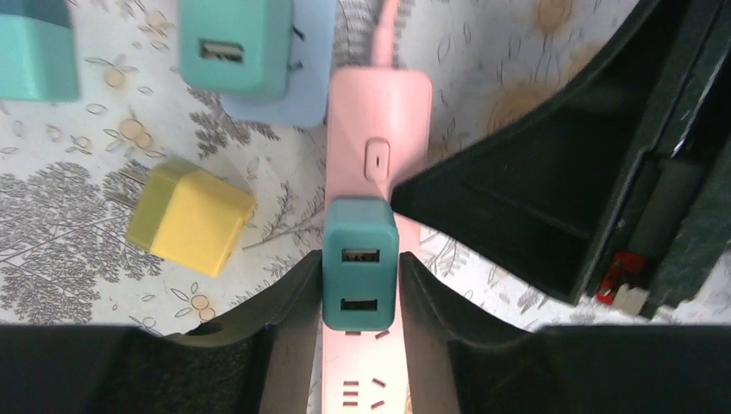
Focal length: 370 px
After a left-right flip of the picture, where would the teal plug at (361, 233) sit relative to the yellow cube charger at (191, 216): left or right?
Left.
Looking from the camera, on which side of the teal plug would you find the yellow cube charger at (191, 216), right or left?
Left.
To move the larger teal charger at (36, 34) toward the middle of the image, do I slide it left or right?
Right.
